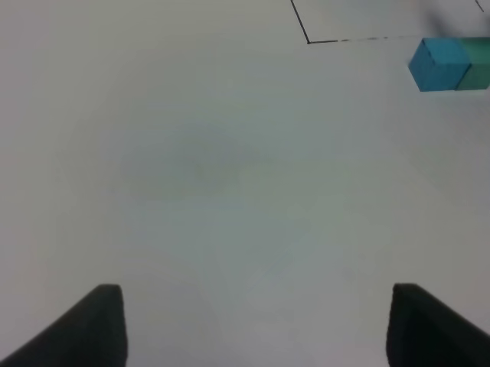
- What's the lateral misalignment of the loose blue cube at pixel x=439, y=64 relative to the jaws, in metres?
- 0.177 metres to the right
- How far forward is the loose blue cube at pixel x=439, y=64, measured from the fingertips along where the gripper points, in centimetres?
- Around 34.5 centimetres
